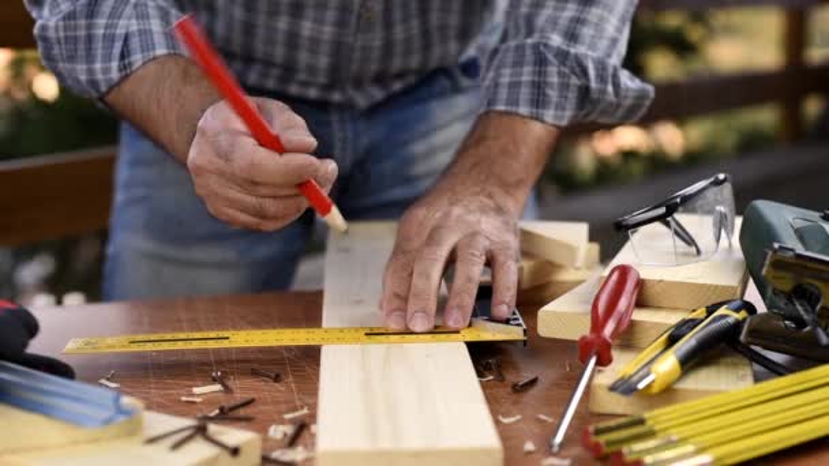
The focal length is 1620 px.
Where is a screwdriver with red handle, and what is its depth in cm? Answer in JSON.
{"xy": [601, 335], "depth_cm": 98.2}
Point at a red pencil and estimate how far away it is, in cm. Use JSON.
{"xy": [250, 113], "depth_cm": 105.6}
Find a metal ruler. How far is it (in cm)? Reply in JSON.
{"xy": [296, 339], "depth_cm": 108.8}
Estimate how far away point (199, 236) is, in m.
1.52
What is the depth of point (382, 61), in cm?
148.4
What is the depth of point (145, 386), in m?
1.03
